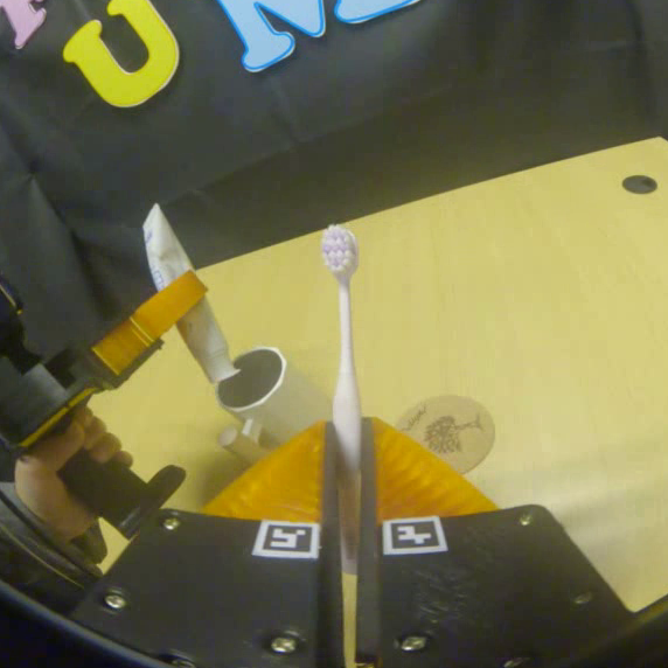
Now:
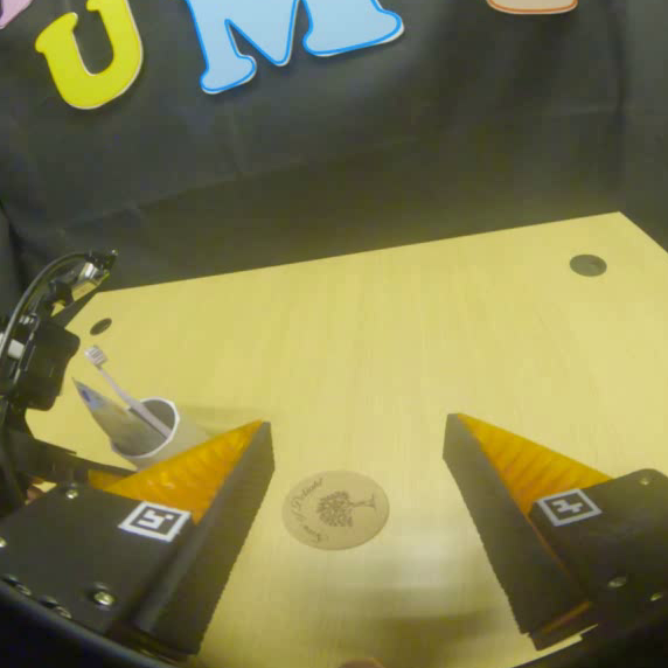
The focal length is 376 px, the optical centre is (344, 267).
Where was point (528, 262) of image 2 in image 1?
[583, 186]
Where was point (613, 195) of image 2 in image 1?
[650, 121]
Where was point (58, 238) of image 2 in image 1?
[124, 235]
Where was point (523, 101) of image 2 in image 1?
[548, 41]
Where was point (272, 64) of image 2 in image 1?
[309, 37]
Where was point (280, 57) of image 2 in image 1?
[316, 29]
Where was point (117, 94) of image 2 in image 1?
[160, 87]
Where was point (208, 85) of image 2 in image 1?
[250, 65]
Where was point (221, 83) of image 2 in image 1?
[263, 61]
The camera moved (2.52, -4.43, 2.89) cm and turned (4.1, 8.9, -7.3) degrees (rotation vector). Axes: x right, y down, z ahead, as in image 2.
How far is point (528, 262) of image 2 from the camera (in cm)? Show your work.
In image 1: (583, 186)
Lens distortion: too large to triangulate
Estimated depth ~ 50.4 cm
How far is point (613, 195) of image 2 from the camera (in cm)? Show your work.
In image 1: (650, 121)
Lens distortion: too large to triangulate
Estimated depth ~ 50.6 cm
